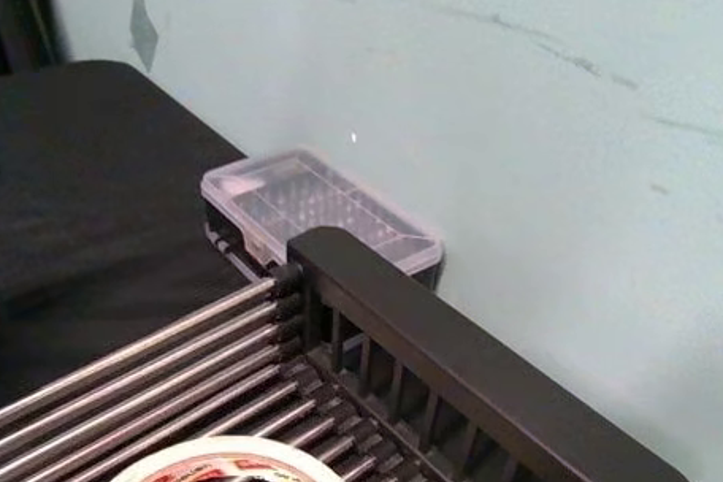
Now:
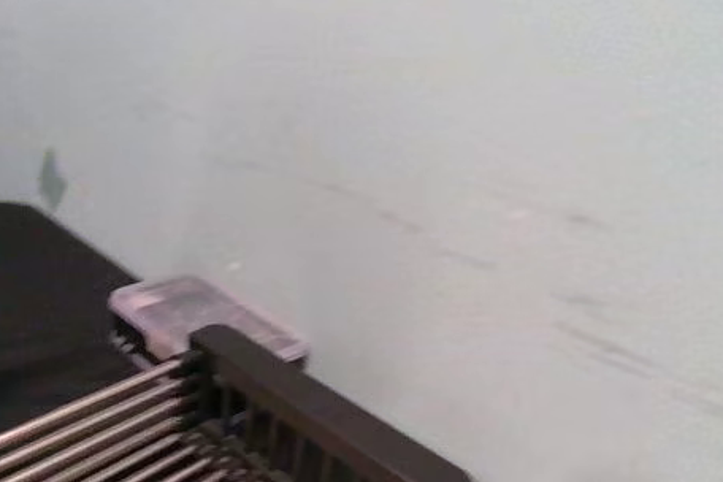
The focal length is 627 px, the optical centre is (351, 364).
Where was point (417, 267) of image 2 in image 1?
[619, 145]
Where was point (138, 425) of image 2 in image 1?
[225, 360]
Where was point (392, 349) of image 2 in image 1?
[564, 263]
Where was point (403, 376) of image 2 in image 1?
[576, 301]
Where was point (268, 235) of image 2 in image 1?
[396, 96]
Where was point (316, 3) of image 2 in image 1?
out of view
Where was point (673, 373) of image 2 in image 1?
out of view
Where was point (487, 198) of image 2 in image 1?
out of view
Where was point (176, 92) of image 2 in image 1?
out of view
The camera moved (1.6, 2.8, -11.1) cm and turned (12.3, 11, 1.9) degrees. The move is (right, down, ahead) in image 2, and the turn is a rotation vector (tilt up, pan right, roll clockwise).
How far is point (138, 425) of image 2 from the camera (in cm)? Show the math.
Match in image 1: (225, 360)
Lens distortion: small
Corrected for the turn = (225, 360) rotated by (-12.3, -11, -1.9) degrees = (90, 508)
Shift in y = 508 - 425 = 83 px
Pixels from centre = 508 - 364 = 144 px
Depth = (focal length · move down - pixels from centre · move ahead) / shift = (627 · 2.8 - 144 · (-11.1)) / 83 = (1755.6 - (-1598.4)) / 83 = 3354 / 83 = 40.4 cm
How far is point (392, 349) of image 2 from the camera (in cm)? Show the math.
Match in image 1: (564, 263)
Lens distortion: small
Corrected for the turn = (564, 263) rotated by (-12.3, -11, -1.9) degrees = (433, 396)
Shift in y = 396 - 349 = 47 px
Pixels from centre = 396 - 364 = 32 px
Depth = (focal length · move down - pixels from centre · move ahead) / shift = (627 · 2.8 - 32 · (-11.1)) / 47 = (1755.6 - (-355.2)) / 47 = 2110.8 / 47 = 44.9 cm
